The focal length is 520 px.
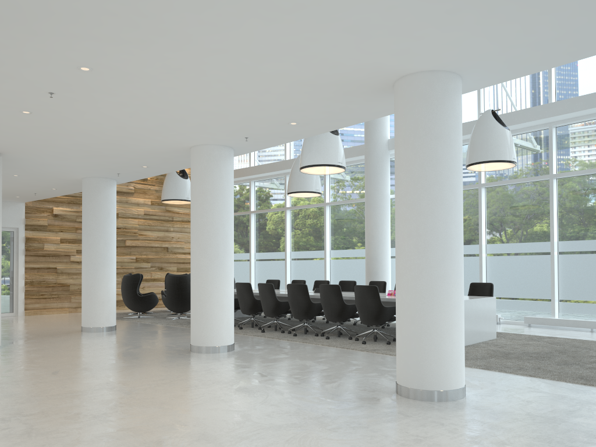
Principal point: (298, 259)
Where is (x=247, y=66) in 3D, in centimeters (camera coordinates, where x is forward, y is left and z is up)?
(473, 47, 177)

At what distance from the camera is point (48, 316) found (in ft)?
45.1

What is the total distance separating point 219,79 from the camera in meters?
5.06

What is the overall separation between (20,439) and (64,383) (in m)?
1.95

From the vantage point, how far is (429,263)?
15.8 ft

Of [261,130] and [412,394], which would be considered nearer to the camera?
[412,394]

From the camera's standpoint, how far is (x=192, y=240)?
779cm

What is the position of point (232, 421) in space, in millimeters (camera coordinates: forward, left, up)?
(4191, 532, -1319)

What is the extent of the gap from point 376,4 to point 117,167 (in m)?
6.87

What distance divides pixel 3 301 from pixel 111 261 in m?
5.43

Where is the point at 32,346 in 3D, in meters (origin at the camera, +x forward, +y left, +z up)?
(8.45, 4.35, -1.42)

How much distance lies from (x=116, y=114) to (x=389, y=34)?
3585 mm

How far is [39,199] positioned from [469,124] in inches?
452

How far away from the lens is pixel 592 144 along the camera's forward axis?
34.0 ft

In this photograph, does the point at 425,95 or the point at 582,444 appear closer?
the point at 582,444

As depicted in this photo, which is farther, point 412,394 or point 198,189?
point 198,189

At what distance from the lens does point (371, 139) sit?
1323 centimetres

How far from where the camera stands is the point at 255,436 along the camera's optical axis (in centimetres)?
382

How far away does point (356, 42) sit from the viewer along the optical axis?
4.24 meters

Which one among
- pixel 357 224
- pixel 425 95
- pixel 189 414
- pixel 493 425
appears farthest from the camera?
pixel 357 224

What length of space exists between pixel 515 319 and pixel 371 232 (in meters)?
3.97

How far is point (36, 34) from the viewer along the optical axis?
4075mm

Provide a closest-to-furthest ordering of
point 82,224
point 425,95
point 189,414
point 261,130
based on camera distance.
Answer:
point 189,414, point 425,95, point 261,130, point 82,224
